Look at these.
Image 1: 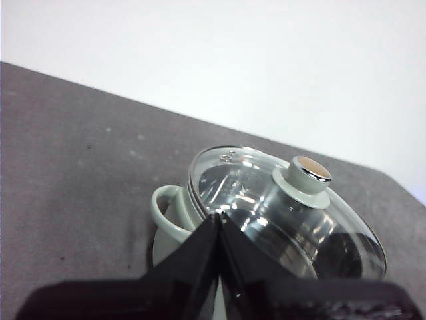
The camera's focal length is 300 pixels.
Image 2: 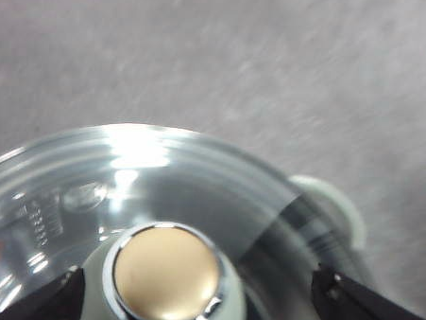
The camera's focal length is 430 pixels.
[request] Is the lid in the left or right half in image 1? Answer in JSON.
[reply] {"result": "right"}
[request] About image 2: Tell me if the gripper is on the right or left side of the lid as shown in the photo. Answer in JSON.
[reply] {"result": "right"}
